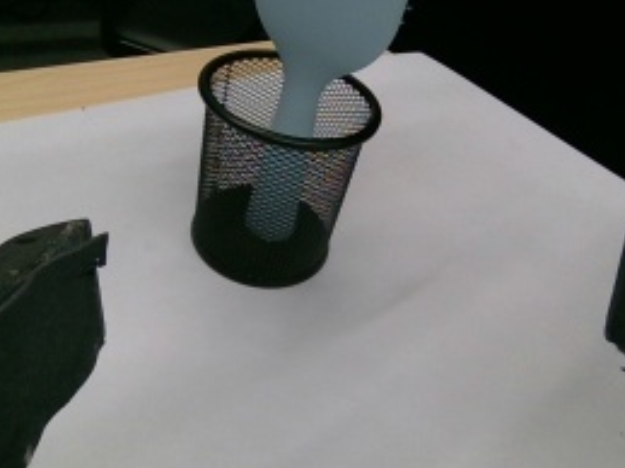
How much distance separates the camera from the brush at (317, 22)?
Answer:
24.3 cm
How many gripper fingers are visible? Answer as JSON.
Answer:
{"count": 2}
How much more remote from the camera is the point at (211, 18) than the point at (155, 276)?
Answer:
78.3 cm
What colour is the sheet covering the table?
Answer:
The sheet is white.
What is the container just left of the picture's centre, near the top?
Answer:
It is a black mesh cup.
